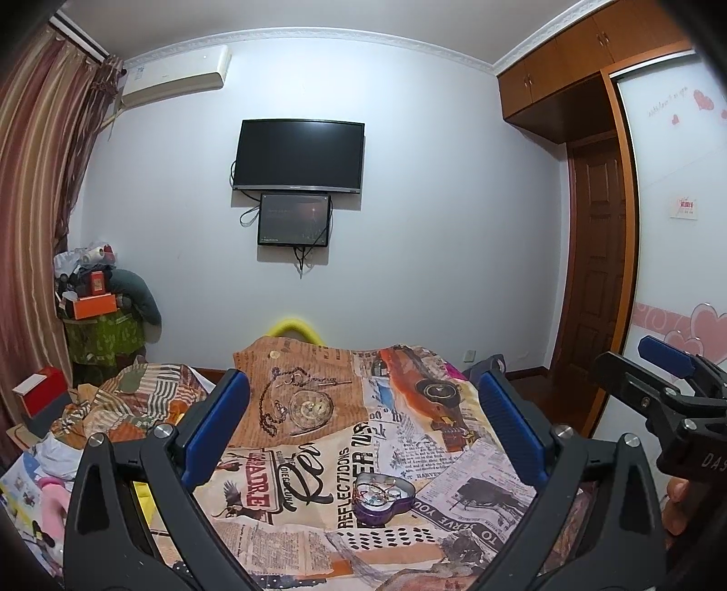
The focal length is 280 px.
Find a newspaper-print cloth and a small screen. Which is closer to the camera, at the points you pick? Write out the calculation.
Newspaper-print cloth: pixel (318, 522), depth ≈ 30.9 cm
Small screen: pixel (294, 220), depth ≈ 145.3 cm
Comparison: 30.9 < 145.3
Answer: newspaper-print cloth
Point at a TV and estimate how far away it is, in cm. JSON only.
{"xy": [298, 154], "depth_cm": 139.4}
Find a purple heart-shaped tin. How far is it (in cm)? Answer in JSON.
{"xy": [384, 497], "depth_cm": 34.2}
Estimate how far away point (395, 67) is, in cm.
144.1
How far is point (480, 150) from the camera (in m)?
1.643
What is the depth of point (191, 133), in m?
1.299
